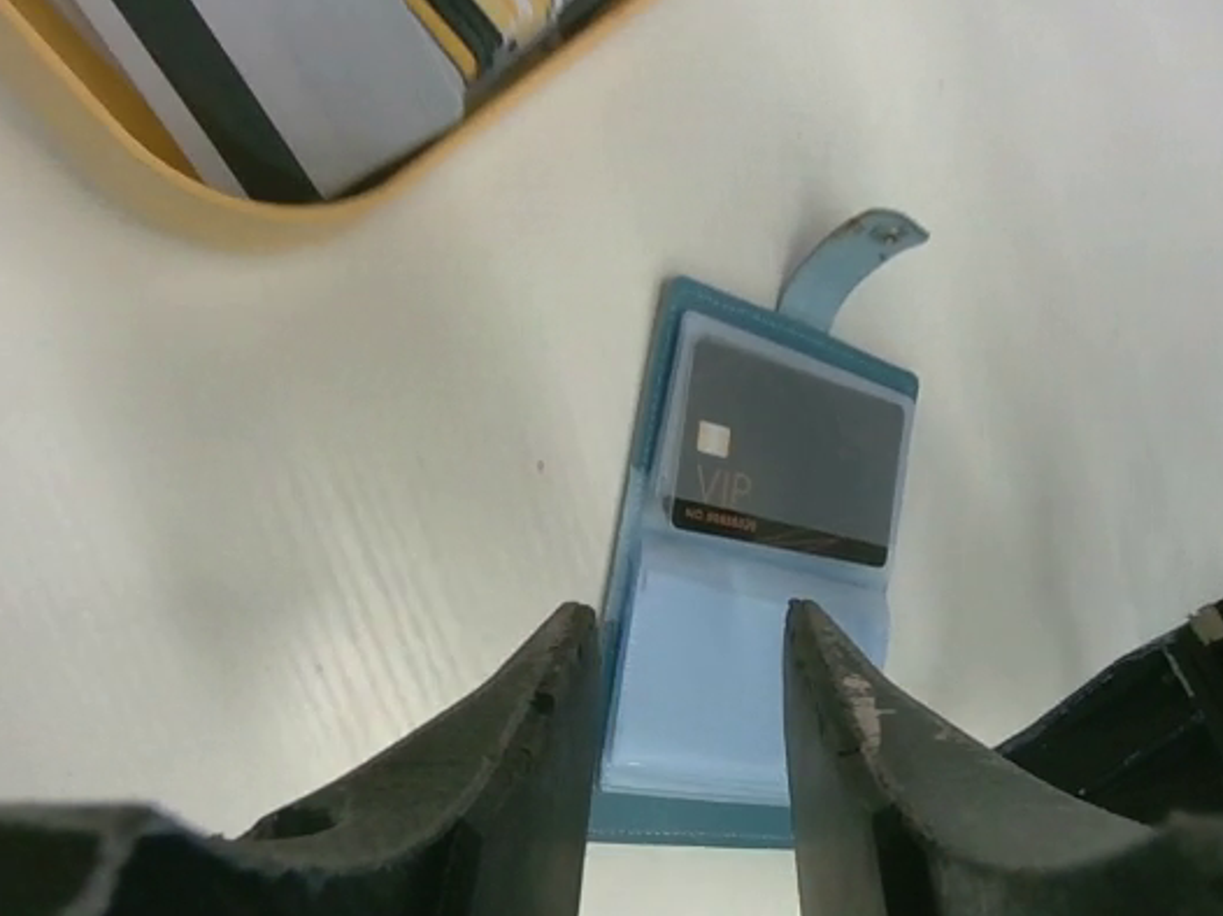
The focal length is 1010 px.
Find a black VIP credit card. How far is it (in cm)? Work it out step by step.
Pixel: (791, 440)
Edge pixels: (771, 544), (804, 373)
Size in the image = √((804 − 771)² + (544 − 373)²) = 174 px
Actual size ≈ 5.3 cm
Distance from the camera = focal length × actual size ÷ size in the image = 1010 × 5.3 ÷ 174 = 30.8 cm
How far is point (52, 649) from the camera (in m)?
0.202
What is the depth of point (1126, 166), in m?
0.427
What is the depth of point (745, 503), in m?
0.291
